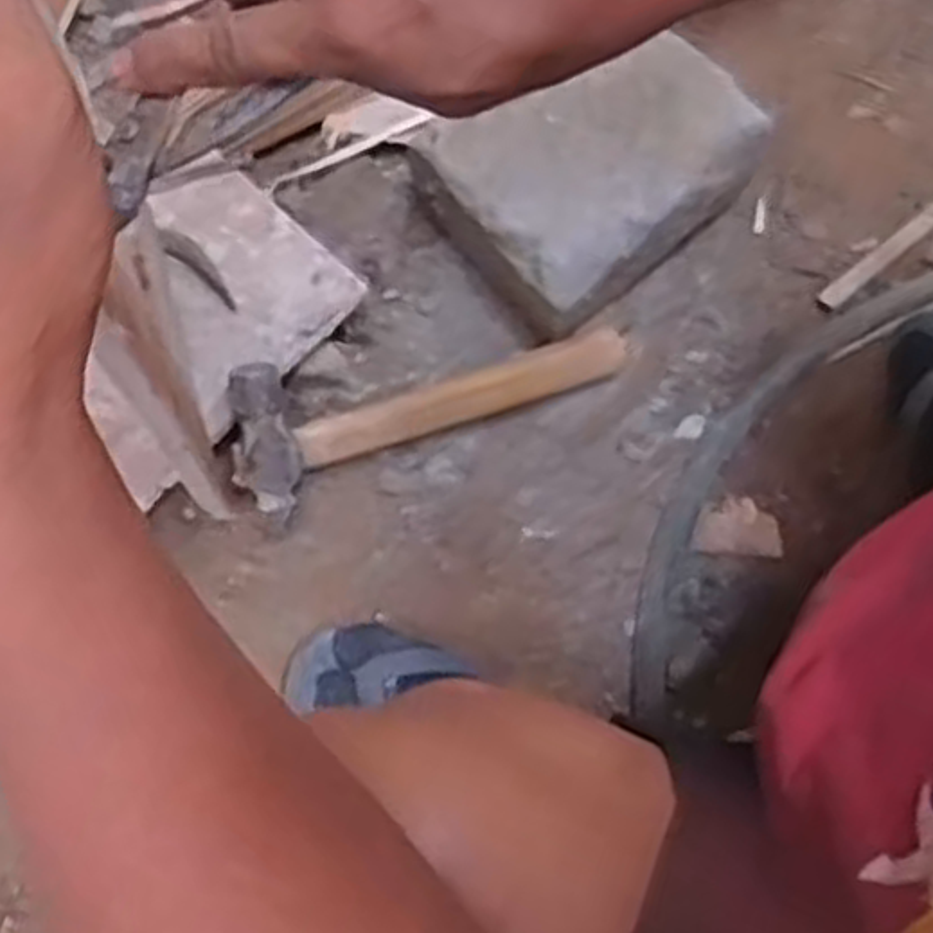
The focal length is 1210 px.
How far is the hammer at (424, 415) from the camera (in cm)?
83.4
